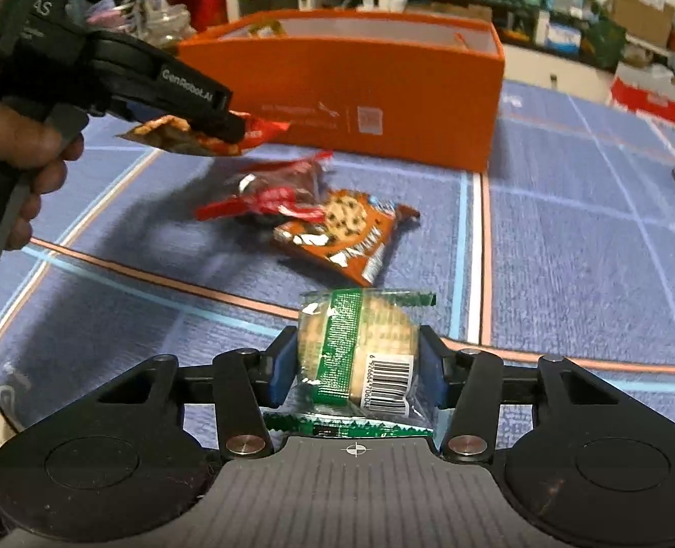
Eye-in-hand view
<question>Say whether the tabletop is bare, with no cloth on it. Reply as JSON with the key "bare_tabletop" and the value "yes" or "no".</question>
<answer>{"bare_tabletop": "no"}</answer>
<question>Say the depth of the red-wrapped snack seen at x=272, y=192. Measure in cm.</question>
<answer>22.1 cm</answer>
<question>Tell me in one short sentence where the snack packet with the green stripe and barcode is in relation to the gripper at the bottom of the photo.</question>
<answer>It is between the gripper's two jaws.</answer>
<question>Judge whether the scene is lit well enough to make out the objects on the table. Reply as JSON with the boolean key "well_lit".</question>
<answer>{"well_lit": true}</answer>
